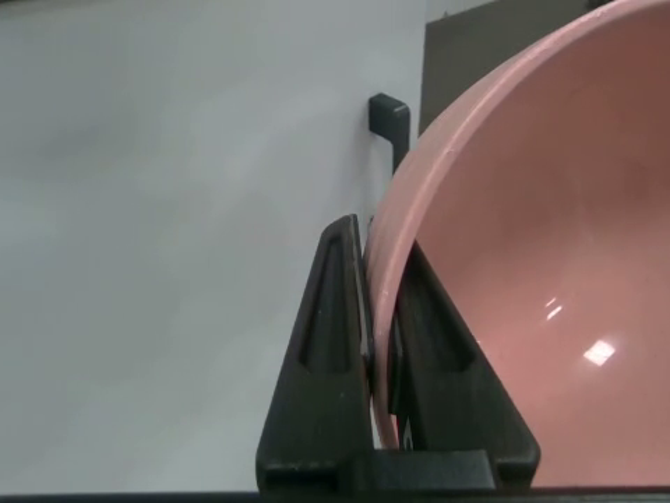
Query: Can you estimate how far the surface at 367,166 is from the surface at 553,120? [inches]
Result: 6.2
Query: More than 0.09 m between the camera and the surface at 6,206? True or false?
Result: True
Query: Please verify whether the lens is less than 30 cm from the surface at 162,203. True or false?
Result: True
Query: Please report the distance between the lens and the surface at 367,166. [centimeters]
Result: 28.1
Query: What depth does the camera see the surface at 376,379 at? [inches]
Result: 3.3
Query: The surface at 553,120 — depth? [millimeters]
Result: 129
